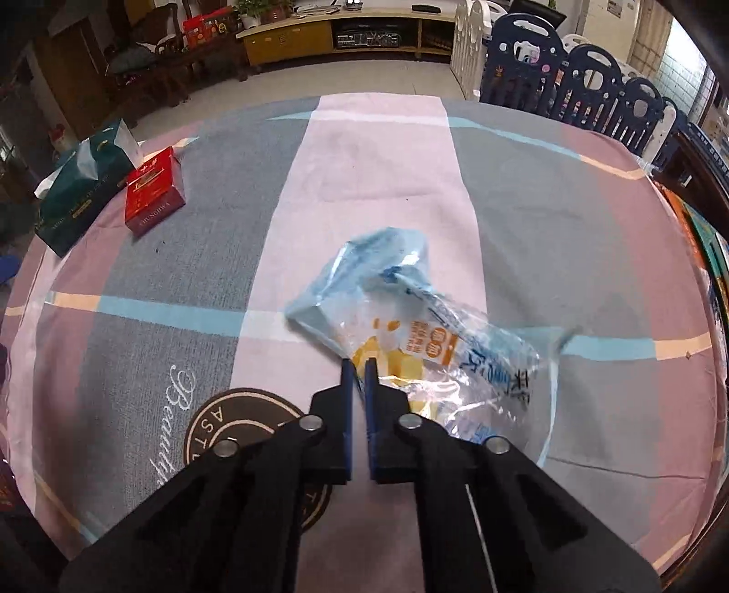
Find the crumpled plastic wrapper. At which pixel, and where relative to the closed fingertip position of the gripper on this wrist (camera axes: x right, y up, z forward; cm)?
(410, 319), offset (2.1, 2.6, -0.6)

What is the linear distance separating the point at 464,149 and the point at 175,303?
0.795 feet

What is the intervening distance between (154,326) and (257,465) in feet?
0.442

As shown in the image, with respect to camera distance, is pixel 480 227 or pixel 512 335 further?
pixel 480 227

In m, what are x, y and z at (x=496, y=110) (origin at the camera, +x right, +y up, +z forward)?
(0.149, 0.203, 0.231)

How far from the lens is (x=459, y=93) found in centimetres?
116.5

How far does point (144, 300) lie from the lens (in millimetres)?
152

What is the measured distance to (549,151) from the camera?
199 mm

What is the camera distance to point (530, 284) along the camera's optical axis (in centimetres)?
14.0

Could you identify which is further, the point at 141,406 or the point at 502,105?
the point at 502,105

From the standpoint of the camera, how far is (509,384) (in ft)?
0.361

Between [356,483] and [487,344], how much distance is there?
0.281 feet

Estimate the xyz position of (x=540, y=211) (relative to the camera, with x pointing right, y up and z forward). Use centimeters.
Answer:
(12.9, 6.1, 16.5)

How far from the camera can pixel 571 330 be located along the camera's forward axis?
12.6 centimetres

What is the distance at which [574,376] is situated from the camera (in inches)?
4.52

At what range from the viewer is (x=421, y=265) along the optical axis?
0.436 ft

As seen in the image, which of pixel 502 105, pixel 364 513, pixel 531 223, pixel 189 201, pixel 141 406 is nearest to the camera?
pixel 364 513
